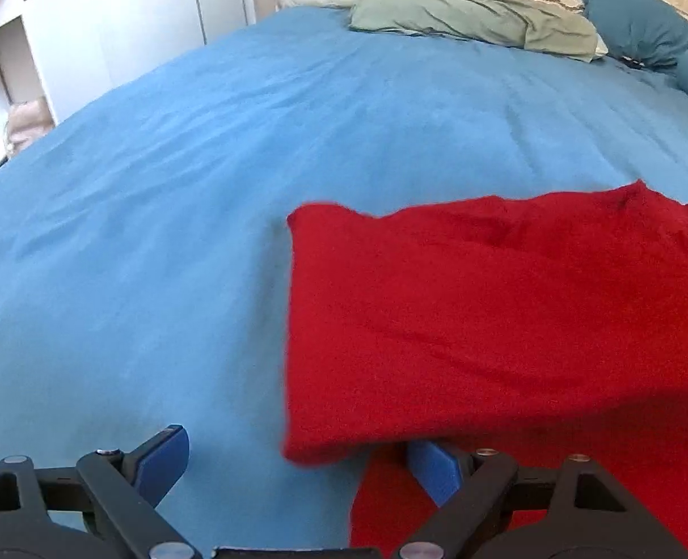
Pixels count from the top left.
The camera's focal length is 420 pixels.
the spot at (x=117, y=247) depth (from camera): 235 millimetres
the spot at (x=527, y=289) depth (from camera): 187 millimetres
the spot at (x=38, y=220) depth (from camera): 264 millimetres
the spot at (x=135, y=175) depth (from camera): 307 millimetres
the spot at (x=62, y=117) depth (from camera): 603 millimetres
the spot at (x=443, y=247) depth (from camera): 206 millimetres
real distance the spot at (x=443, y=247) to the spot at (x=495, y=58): 659 millimetres
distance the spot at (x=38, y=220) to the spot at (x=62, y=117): 503 millimetres
